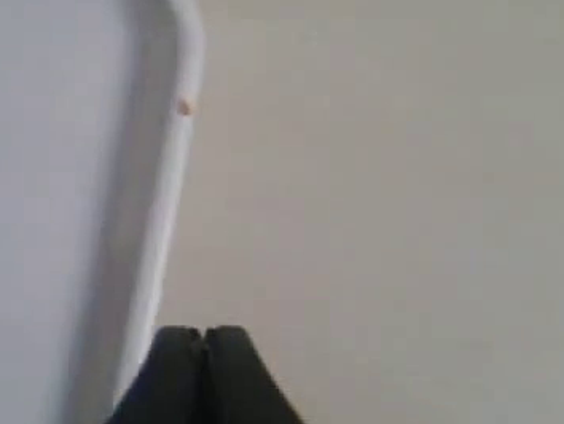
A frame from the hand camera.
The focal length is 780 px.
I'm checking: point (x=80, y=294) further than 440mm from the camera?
no
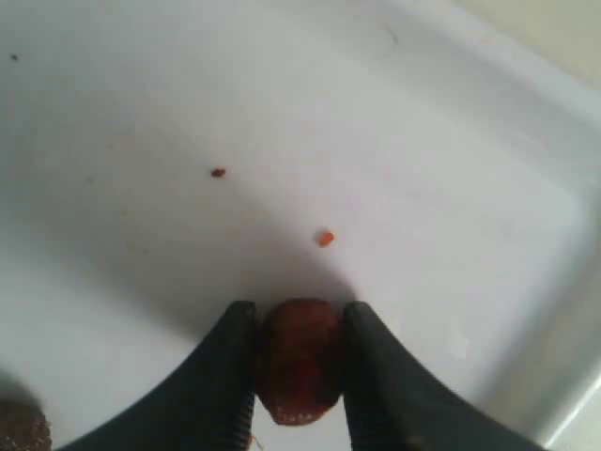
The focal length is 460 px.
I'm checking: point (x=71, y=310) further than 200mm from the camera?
no
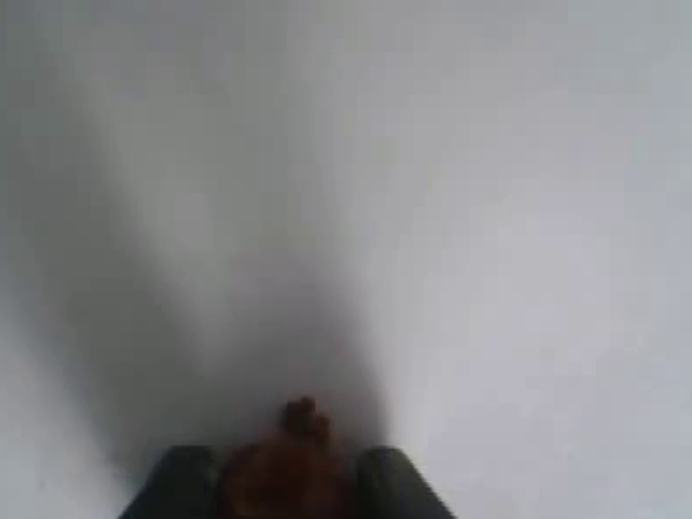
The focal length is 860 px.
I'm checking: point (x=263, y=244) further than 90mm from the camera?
yes
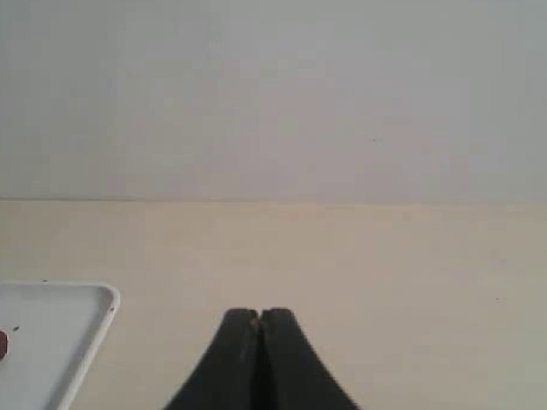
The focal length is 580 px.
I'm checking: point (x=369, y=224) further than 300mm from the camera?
yes
